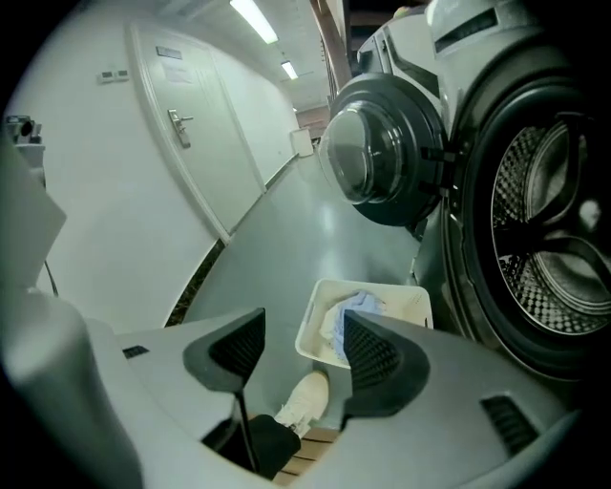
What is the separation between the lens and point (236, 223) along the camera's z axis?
1.329 metres

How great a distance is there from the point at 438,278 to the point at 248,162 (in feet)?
6.595

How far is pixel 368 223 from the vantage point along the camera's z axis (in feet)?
2.932

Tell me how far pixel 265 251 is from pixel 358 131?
844 mm

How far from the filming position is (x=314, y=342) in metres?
0.419

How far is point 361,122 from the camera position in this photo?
27.6 cm

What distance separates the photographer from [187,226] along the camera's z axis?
2.677ft

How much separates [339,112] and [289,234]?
78.7 cm

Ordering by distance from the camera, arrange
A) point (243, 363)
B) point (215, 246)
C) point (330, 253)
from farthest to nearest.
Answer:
1. point (215, 246)
2. point (330, 253)
3. point (243, 363)

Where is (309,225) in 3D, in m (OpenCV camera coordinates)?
(0.027, -0.119, 1.047)

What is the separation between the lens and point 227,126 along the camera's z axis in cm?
120.4

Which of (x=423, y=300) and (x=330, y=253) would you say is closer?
(x=423, y=300)

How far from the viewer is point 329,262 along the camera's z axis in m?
0.744

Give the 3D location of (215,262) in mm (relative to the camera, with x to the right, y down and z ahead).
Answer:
(-700, 154, 1003)

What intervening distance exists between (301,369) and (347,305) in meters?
0.283

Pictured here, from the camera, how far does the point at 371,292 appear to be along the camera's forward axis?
448 mm

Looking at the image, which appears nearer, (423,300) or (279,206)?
(423,300)
